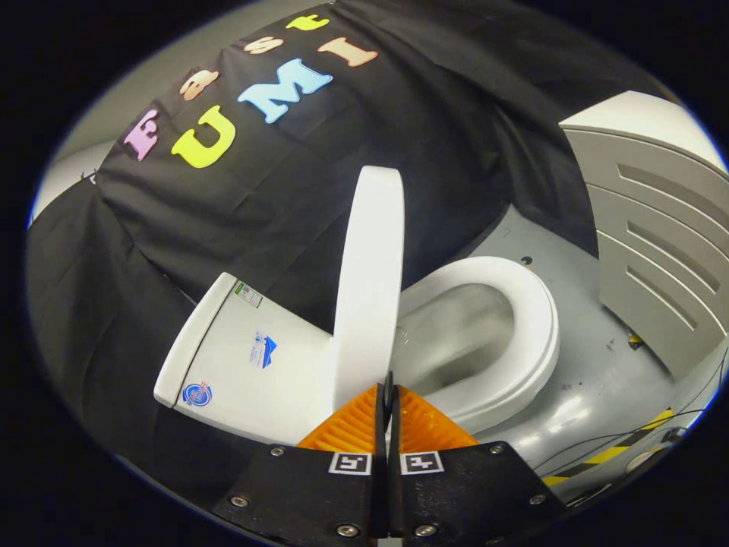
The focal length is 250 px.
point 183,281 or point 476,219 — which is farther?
point 476,219

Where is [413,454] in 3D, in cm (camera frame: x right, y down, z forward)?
(1.5, 7.2, 6.3)

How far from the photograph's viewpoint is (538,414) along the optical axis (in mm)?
420

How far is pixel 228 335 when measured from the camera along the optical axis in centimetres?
41.0

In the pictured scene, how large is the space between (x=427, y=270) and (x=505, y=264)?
86.2 cm

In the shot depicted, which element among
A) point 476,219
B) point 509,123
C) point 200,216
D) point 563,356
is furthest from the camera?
point 476,219

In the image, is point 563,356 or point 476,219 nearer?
point 563,356

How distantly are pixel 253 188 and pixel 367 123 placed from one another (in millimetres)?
604

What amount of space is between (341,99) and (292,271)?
0.965 m

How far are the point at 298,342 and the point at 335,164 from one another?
0.859 meters

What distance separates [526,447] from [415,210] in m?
1.134

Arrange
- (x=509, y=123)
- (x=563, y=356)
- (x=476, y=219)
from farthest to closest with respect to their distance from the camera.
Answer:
1. (x=476, y=219)
2. (x=509, y=123)
3. (x=563, y=356)

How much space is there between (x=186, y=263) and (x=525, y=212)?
5.613 ft

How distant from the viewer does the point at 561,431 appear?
1.106ft

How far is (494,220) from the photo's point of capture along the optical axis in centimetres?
120.2

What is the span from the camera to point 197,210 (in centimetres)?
95.2

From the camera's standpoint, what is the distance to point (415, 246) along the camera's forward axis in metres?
1.187

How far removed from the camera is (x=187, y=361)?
303 mm

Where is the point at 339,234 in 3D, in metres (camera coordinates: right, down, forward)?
(-0.115, -0.205, 1.125)

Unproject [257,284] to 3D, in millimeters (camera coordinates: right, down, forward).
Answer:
(-526, 57, 1145)

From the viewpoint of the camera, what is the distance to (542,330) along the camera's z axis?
10.30 inches

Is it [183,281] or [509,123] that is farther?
[183,281]

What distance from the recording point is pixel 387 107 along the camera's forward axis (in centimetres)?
89.9
